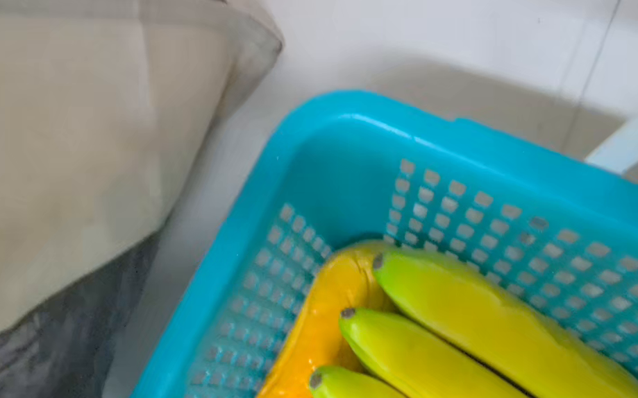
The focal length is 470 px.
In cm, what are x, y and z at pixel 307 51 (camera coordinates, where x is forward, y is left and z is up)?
(33.1, 1.0, 9.5)

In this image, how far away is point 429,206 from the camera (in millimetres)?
218

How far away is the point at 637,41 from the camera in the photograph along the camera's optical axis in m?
0.298

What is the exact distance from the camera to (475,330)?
213 millimetres

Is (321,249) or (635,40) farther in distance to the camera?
(635,40)

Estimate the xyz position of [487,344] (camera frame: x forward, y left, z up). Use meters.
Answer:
(0.214, -0.073, -0.061)

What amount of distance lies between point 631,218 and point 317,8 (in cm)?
24.1

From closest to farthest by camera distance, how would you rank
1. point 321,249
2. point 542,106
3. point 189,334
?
point 189,334 → point 321,249 → point 542,106

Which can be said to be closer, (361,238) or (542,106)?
(361,238)

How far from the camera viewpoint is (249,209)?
192mm

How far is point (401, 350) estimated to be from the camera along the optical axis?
0.663ft

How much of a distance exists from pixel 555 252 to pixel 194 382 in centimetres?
15.6

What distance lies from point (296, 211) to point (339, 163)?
1.09 inches

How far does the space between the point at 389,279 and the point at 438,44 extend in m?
0.171

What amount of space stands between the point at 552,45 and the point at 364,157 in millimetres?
169

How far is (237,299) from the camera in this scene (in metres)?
0.198

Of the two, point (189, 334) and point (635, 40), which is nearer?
point (189, 334)

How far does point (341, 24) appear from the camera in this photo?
13.15 inches

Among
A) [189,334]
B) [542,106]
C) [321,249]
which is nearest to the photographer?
[189,334]

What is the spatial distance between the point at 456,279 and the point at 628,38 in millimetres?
190

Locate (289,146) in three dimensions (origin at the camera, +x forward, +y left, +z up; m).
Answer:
(0.197, 0.013, 0.020)

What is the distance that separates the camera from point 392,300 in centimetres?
21.3

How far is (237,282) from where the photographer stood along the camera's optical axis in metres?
0.193
